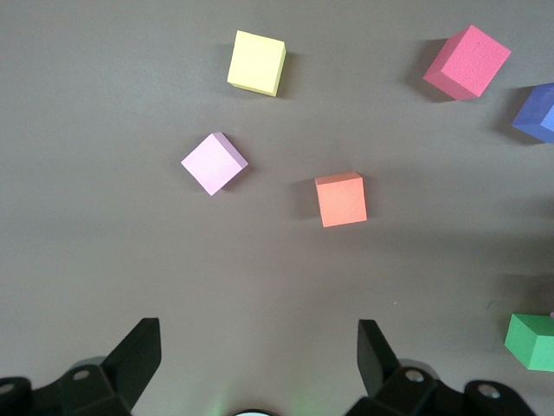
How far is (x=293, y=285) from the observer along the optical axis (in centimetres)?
55.9

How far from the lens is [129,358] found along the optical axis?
12.0 centimetres

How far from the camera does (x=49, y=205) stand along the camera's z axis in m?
0.544

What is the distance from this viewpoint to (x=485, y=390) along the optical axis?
0.095 metres

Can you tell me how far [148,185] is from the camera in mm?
528

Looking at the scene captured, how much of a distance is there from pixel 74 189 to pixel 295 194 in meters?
0.354

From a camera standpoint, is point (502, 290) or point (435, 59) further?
point (502, 290)

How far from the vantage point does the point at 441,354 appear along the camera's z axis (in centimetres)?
58.0

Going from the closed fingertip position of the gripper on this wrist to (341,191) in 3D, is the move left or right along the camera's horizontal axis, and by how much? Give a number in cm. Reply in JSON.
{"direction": "right", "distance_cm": 9.3}

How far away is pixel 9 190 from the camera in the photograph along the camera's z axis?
1.772ft

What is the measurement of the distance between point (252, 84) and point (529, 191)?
0.439 m

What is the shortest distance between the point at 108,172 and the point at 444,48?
0.520 m

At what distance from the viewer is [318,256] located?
544 millimetres

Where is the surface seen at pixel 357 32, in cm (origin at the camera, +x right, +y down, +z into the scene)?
(10.6, -24.7, 45.9)

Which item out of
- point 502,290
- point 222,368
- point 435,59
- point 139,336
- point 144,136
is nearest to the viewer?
point 139,336

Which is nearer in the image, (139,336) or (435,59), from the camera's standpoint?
(139,336)

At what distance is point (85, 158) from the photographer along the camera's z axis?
0.521 m

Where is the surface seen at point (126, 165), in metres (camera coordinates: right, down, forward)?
(-0.238, -0.073, 0.521)

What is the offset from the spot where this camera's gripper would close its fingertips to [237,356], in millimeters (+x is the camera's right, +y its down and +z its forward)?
(-65, 198, 436)

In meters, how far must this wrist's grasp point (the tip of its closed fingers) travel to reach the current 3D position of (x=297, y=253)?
0.382

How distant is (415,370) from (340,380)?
555mm

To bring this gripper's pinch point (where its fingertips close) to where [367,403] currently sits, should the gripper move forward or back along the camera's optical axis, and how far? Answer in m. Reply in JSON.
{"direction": "back", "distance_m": 0.079}

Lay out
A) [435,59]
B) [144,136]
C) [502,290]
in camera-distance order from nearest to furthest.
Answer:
[435,59] → [144,136] → [502,290]

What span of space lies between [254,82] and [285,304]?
1.162ft

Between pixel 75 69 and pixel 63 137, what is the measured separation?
0.103 m

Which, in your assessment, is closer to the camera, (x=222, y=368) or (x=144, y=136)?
(x=144, y=136)

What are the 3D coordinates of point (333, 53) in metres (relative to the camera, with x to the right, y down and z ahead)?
(0.075, -0.221, 0.467)
